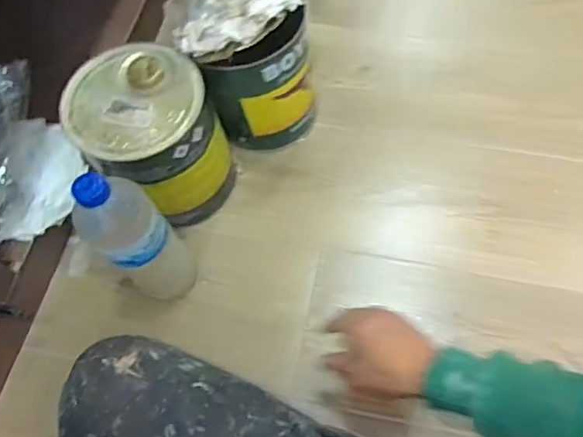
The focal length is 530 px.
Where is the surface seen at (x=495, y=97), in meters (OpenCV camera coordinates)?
(0.340, -0.201, 0.844)

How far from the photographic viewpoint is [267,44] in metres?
0.629

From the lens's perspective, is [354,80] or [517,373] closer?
[517,373]

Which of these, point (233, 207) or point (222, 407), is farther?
point (233, 207)

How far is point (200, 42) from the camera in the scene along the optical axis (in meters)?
0.627

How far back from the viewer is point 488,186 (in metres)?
0.858

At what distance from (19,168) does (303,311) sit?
419 mm

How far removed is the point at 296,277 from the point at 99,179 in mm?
329

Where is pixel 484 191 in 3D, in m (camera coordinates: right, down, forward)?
(0.325, -0.046, 0.858)

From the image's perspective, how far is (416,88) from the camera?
84.3cm

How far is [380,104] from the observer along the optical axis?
0.836 m

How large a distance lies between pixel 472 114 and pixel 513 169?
11.5 cm

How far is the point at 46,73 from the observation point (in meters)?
0.929

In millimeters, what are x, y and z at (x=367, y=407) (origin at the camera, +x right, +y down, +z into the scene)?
(98, 236, 667)

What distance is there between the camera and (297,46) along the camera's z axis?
0.662m

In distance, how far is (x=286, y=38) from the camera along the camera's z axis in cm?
64.4

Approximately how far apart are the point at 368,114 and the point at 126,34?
1.398 ft

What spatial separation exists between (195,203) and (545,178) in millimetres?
557

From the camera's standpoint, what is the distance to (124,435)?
1.797ft

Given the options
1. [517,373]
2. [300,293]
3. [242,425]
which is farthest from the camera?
[300,293]

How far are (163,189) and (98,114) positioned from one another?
0.392ft

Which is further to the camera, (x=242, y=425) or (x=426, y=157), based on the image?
(x=426, y=157)

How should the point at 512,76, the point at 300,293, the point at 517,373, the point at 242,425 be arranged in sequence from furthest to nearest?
the point at 512,76
the point at 300,293
the point at 242,425
the point at 517,373
